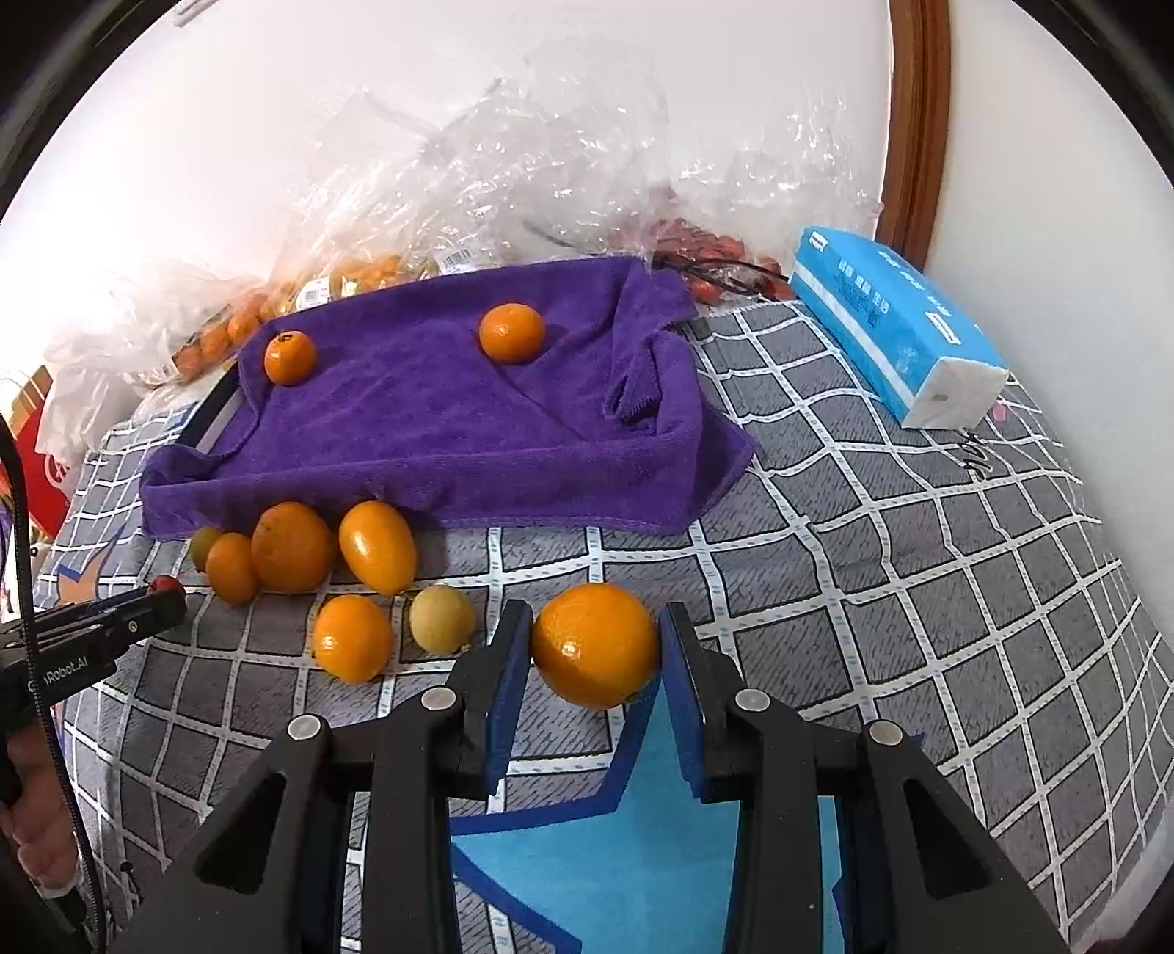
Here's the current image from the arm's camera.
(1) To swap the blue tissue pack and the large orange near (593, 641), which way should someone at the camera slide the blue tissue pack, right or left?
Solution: Left.
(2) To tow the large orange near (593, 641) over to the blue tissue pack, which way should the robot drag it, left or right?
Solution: Right.
